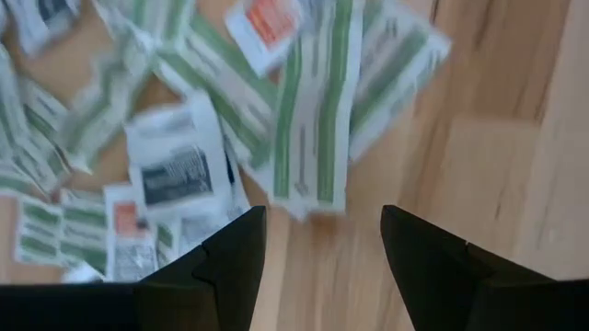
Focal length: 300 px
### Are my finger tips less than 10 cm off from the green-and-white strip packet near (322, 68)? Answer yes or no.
Yes

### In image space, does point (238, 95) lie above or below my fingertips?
Above

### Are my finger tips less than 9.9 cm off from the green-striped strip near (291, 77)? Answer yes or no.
Yes

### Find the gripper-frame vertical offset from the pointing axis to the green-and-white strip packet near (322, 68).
5.0 cm up

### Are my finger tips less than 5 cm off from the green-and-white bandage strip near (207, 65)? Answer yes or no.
No

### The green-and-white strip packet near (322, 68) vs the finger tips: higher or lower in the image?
Higher

